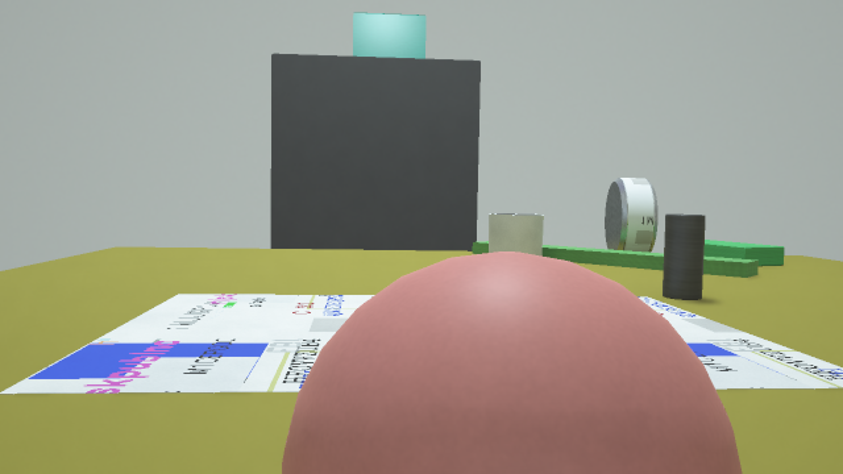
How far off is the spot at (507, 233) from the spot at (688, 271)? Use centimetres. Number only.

23.4

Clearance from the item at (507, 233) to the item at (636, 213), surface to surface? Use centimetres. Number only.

7.9

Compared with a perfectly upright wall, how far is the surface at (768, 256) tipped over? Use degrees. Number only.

0

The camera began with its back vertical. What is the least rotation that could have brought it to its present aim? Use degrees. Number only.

4

